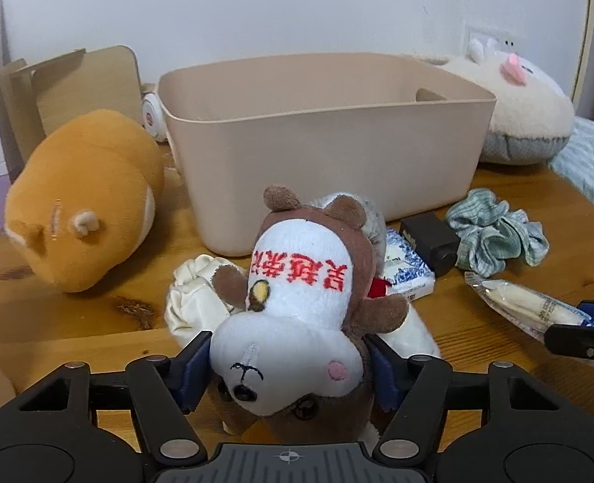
Distance of the brown-and-white plush toy at (301, 314) from camera < 50 millimeters?
Options: No | Yes
-> No
How far is the big orange plush at (86, 194) from where the picture was taken?
Options: 217 millimeters | 135 millimeters
-> 217 millimeters
Camera-to-surface at (46, 45) range?
Options: 224 millimeters | 118 millimeters | 423 millimeters
-> 423 millimeters
